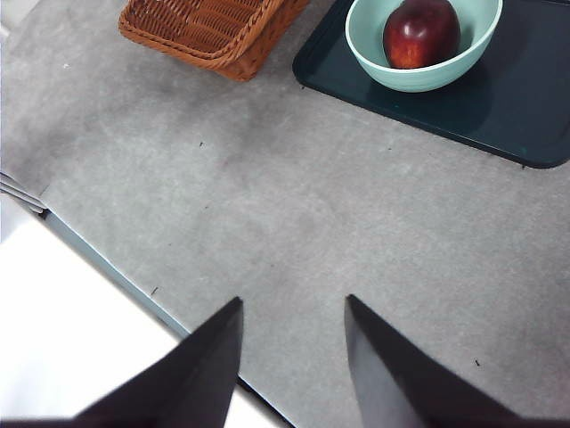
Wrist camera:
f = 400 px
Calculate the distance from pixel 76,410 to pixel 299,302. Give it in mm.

222 millimeters

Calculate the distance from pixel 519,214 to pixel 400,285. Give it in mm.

100 millimeters

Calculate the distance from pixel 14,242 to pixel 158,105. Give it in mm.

228 millimeters

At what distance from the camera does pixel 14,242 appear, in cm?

46.5 centimeters

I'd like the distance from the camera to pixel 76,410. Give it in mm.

352 millimeters

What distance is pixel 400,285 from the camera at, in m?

0.302 meters

